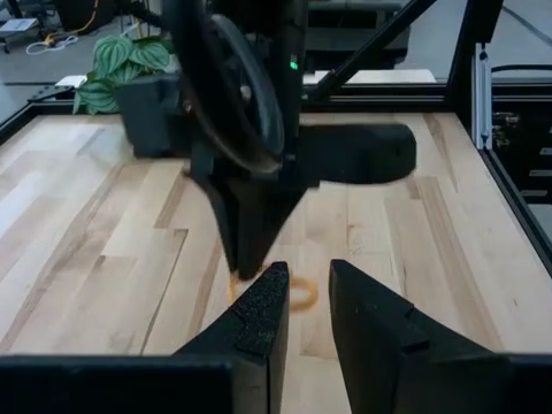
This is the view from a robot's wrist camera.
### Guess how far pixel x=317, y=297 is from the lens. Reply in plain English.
Roughly 0.342 m from the viewpoint.

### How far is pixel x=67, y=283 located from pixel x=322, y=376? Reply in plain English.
Around 0.264 m, point to point.

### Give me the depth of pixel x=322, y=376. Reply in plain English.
0.285 m from the camera.

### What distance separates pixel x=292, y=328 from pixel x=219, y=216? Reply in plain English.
Approximately 0.137 m.

